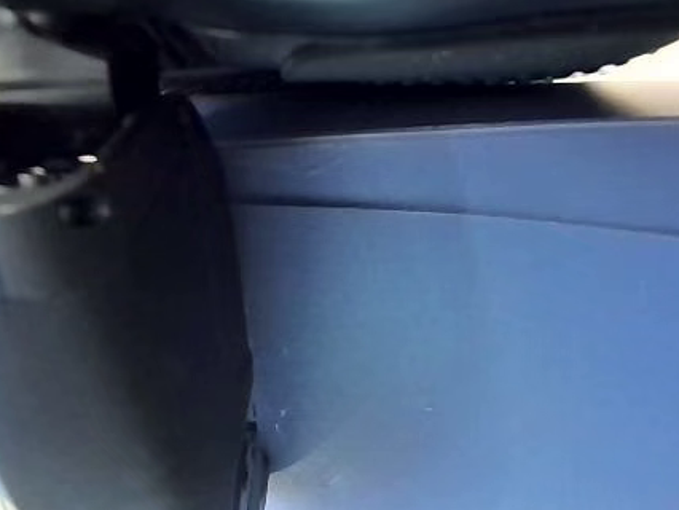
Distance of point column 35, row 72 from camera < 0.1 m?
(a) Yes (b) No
(a) Yes
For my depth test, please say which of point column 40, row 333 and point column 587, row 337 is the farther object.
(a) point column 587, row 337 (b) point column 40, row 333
(a) point column 587, row 337
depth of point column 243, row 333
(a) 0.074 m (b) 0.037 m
(a) 0.074 m
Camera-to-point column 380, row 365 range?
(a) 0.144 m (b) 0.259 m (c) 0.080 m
(c) 0.080 m
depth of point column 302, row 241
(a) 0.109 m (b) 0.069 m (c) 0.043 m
(b) 0.069 m
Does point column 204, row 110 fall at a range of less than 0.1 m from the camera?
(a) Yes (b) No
(a) Yes
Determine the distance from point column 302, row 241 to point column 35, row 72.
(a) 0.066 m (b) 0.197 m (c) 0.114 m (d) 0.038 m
(d) 0.038 m
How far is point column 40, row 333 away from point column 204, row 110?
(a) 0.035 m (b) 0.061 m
(a) 0.035 m
